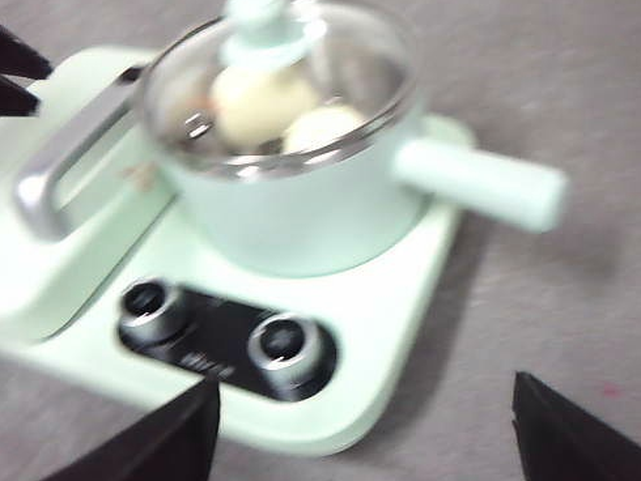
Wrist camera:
Input: how about the surface at (x=131, y=302), is it farther than 20 cm from the camera
Answer in JSON.
Output: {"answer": true}
Input: how about the surface at (x=206, y=199), is it farther than 76 cm from the camera
Answer in JSON.
Output: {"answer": false}
Input: how about the surface at (x=530, y=391), is it farther than 4.7 cm from the camera
Answer in JSON.
Output: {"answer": true}
